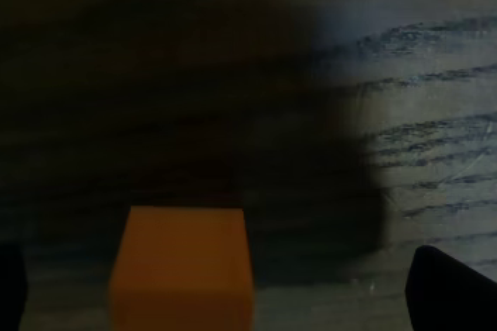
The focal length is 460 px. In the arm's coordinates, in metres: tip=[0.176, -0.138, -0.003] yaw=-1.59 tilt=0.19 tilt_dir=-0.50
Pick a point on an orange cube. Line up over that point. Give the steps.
Orange cube: pixel (180, 282)
Where the gripper would land: (212, 274)
Offset right in the image ≈ -0.005 m
Offset up in the image ≈ 0.013 m
Image right, in the arm's axes = (cos(yaw), sin(yaw)) = (cos(-1.59), sin(-1.59)) = (-0.019, -1.000)
Image up, in the arm's axes = (-sin(yaw), cos(yaw)) = (1.000, -0.019)
Move = offset right × image right + offset up × image up = -0.005 × (-0.019, -1.000) + 0.013 × (1.000, -0.019) = (0.013, 0.005) m
Goal = tip + move = (0.176, -0.138) + (0.013, 0.005) = (0.189, -0.133) m
Length of the move = √(0.013² + 0.005²) = 0.014 m
Lined up to begin with (within 0.02 m)? 0.014 < 0.02, so yes
